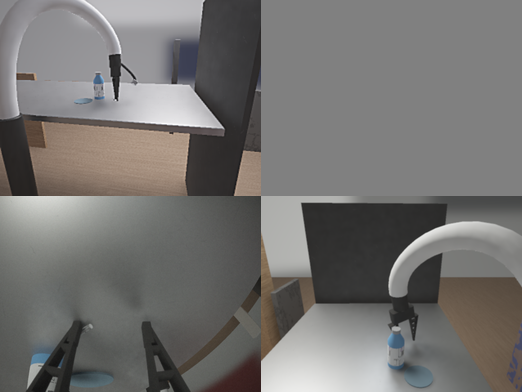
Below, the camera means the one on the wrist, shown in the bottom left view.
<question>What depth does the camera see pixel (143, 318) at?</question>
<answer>13.1cm</answer>
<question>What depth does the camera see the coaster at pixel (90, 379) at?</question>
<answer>19.7cm</answer>
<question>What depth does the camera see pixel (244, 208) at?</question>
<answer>8.1cm</answer>
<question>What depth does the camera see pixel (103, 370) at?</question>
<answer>18.7cm</answer>
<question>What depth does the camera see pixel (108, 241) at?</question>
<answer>7.9cm</answer>
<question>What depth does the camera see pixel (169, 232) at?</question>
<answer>8.5cm</answer>
